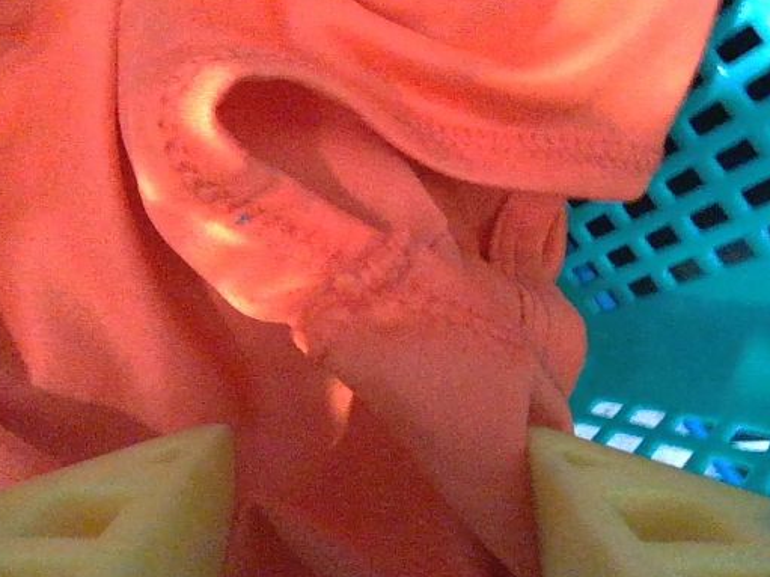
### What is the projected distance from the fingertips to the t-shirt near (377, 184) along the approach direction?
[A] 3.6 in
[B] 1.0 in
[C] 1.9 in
[B] 1.0 in

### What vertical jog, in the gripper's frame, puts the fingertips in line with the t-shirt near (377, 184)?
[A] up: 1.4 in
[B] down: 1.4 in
[A] up: 1.4 in

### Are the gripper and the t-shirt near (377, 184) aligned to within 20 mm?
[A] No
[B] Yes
[A] No

